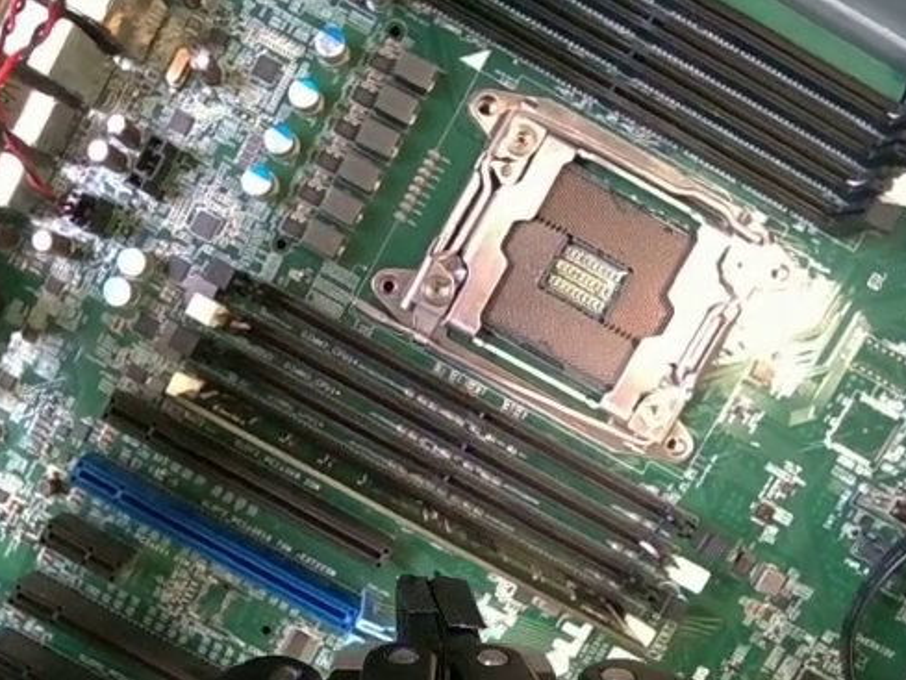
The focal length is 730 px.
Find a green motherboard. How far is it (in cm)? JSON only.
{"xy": [825, 421], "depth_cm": 20.6}
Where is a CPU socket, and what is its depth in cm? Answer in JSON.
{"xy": [590, 273], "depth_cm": 20.5}
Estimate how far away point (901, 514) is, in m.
0.194
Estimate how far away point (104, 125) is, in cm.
20.4
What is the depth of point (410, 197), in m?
0.204
